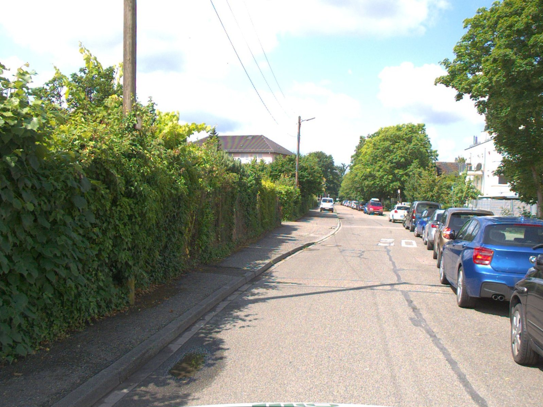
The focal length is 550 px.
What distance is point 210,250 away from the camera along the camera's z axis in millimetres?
12457

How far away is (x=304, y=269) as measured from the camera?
1298 cm

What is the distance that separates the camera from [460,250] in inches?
378

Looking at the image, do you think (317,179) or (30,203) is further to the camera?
(317,179)

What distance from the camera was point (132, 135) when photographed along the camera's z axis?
6.96 meters

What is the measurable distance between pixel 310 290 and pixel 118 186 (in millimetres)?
4557

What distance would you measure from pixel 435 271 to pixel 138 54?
9127 millimetres

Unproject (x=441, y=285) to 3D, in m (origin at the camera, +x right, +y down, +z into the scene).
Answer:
(3.37, 1.55, 10.91)

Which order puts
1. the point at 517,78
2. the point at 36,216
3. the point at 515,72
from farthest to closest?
1. the point at 517,78
2. the point at 515,72
3. the point at 36,216

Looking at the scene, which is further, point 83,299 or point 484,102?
point 484,102

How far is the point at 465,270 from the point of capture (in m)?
8.80

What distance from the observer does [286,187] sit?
36628 mm

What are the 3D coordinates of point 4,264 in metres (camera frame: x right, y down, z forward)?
(-2.23, 0.49, 4.56)

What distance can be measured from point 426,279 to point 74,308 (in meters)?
8.14

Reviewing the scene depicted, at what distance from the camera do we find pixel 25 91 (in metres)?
4.68

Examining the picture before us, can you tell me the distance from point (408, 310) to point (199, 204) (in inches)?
200

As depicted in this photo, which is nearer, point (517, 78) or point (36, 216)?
point (36, 216)

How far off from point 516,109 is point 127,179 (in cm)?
2238

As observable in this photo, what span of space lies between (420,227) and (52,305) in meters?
23.1

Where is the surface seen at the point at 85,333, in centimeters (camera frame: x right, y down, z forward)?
(-198, 131, 580)

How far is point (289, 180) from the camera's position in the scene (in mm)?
40373

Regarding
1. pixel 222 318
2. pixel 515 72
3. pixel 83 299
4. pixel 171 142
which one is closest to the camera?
pixel 83 299

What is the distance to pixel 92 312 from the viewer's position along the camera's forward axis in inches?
237
